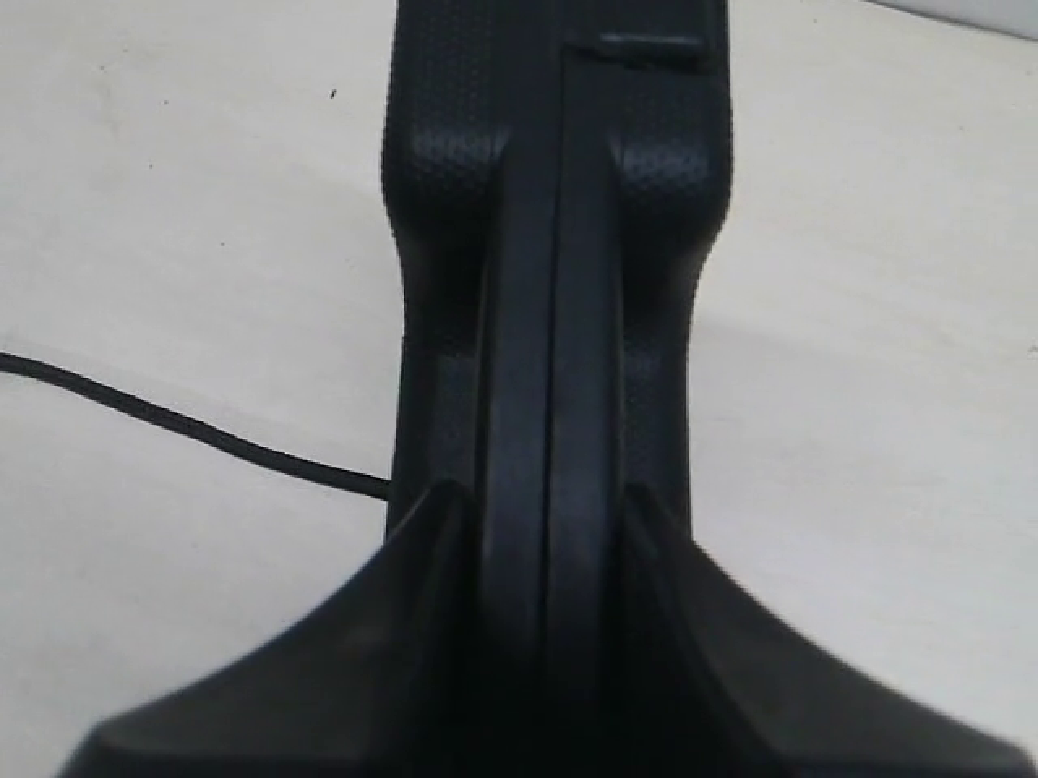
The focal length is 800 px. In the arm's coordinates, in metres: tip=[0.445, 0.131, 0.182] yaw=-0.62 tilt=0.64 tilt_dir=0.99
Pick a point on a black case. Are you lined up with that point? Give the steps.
Black case: at (553, 242)
Where the gripper would land if it went straight down: (527, 580)
Error right in the image ≈ 0.003 m
Error up in the image ≈ 0.048 m
Image right, in the arm's axes = (cos(yaw), sin(yaw)) = (cos(-0.62), sin(-0.62)) = (0.814, -0.581)
Image up, in the arm's axes = (-sin(yaw), cos(yaw)) = (0.581, 0.814)
Move = error right * image right + error up * image up = 0.003 * (0.814, -0.581) + 0.048 * (0.581, 0.814) = (0.030, 0.037) m
Target = tip + move = (0.445, 0.131) + (0.030, 0.037) = (0.475, 0.168) m
Distance to move = sqrt(0.030^2 + 0.037^2) = 0.048 m
Lined up (within 0.02 m)? 0.048 >= 0.02, so no
